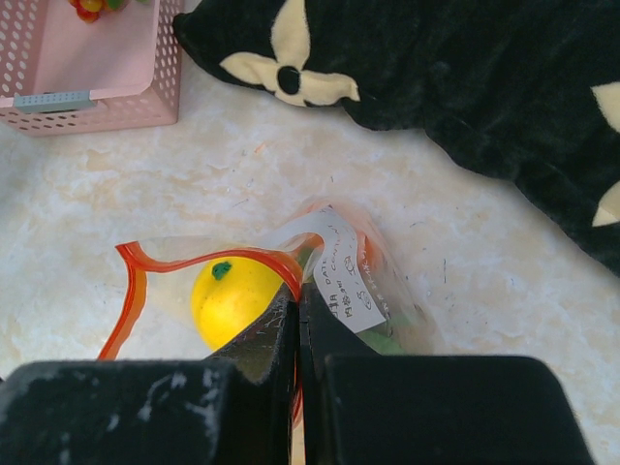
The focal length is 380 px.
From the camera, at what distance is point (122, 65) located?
0.474 meters

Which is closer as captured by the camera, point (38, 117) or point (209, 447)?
point (209, 447)

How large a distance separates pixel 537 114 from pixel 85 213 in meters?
0.460

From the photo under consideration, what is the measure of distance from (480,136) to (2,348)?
524mm

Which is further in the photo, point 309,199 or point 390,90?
point 309,199

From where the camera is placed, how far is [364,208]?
40.7 cm

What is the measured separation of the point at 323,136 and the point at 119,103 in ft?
0.716

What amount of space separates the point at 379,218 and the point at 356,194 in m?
0.036

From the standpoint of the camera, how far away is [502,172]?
1.154 feet

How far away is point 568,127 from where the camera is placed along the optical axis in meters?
0.289

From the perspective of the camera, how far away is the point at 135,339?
387 mm

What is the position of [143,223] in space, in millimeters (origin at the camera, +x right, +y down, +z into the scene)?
(-185, -14, 421)

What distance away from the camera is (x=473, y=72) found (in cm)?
30.3

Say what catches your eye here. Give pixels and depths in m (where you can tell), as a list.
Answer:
- yellow ball (233, 295): 0.234 m
- red-orange zipper strip (208, 256)

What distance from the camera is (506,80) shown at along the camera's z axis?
0.294 m

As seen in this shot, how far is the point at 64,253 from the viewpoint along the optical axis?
0.419 metres

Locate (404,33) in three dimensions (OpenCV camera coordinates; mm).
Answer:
(77, -165, 307)

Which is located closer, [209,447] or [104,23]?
[209,447]
